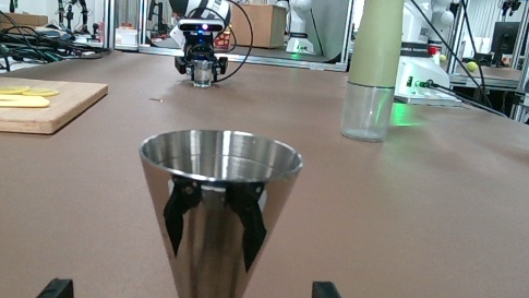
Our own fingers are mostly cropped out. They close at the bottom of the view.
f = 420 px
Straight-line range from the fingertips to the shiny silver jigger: 3.2 inches.
